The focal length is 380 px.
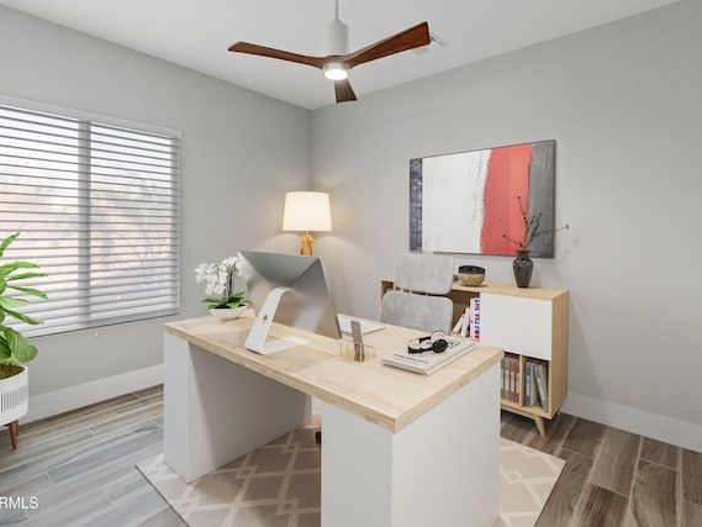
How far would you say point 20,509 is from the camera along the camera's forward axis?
5.61 feet

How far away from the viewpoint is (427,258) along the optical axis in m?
2.23

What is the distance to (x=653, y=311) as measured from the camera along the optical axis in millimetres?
2379

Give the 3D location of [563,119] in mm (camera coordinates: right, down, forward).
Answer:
(1441, -982, 2641)

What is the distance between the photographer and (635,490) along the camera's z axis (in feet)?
6.28

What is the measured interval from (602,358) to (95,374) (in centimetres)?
353

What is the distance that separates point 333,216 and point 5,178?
2.64 m

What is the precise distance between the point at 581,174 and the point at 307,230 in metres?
2.29

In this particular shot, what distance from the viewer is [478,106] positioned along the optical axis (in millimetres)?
3013

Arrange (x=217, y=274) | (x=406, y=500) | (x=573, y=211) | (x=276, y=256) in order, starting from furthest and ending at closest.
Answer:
(x=573, y=211)
(x=217, y=274)
(x=276, y=256)
(x=406, y=500)

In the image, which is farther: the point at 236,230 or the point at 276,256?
the point at 236,230

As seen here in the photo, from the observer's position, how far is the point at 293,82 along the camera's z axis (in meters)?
3.46

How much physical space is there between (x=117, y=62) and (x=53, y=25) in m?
0.39

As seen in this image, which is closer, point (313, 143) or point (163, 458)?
point (163, 458)

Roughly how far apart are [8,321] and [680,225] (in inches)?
162

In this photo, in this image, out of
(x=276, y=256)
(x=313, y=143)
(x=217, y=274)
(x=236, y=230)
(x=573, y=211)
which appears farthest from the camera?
(x=313, y=143)

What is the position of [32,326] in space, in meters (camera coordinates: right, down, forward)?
(-2.06, 0.41, 2.44)

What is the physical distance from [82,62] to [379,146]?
2387 millimetres

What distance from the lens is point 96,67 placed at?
2.68 metres

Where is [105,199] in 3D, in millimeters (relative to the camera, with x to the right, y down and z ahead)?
(-1790, -467, 2764)

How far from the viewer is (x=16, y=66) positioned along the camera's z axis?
7.72 ft

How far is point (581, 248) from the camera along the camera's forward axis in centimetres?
261
